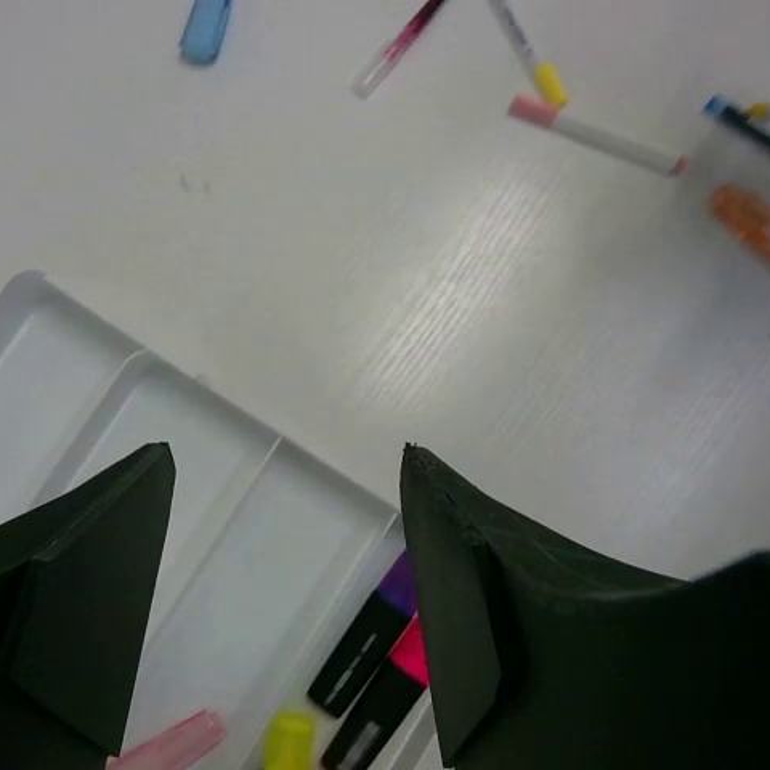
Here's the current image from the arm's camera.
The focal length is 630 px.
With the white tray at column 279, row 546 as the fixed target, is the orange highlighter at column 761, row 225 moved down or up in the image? down
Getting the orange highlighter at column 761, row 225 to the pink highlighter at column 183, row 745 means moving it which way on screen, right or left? left
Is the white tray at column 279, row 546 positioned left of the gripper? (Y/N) Y
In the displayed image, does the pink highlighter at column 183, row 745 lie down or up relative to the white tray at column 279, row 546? down
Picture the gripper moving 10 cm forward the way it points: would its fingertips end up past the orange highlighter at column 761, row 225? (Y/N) N
